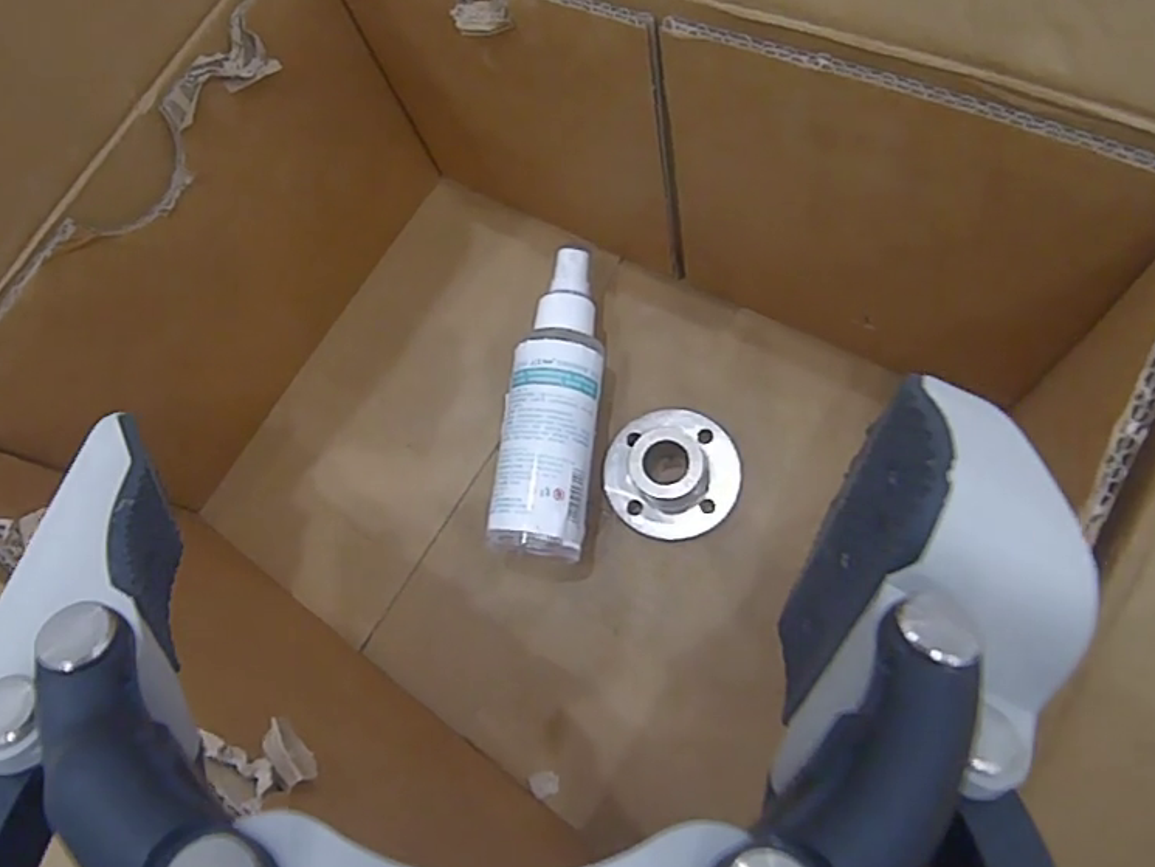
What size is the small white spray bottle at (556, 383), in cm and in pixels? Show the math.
True size ~ 13.8 cm
Edges: (532, 555), (576, 248)
Size in pixels = sqrt((576 - 532)**2 + (555 - 248)**2) = 310 px
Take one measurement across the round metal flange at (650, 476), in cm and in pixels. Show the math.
True size ~ 5.8 cm
Edges: (602, 476), (741, 476)
Size in pixels = 741 - 602 = 139 px
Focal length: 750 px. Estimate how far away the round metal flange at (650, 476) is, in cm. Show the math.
Depth = focal length * true size / size in pixels = 750 * 5.8 / 139 = 31.3 cm
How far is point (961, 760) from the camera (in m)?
0.07
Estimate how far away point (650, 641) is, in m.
0.30
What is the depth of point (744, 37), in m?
0.20
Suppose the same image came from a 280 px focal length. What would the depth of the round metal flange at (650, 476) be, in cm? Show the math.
Depth = focal length * true size / size in pixels = 280 * 5.8 / 139 = 11.7 cm
